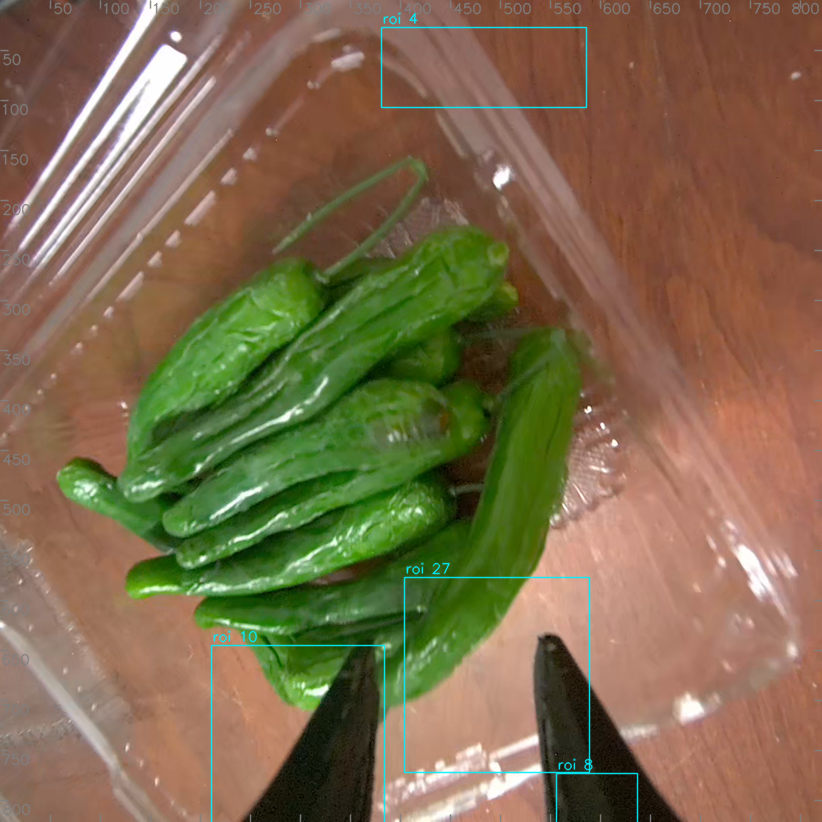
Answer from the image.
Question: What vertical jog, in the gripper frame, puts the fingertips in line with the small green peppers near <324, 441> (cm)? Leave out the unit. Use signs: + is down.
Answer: -3.2

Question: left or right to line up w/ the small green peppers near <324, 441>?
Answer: left

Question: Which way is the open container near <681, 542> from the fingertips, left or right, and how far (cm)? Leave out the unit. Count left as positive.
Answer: -6.1

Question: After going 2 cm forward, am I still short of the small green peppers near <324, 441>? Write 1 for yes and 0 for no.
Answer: 1

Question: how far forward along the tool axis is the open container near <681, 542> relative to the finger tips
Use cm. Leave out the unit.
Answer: 4.3

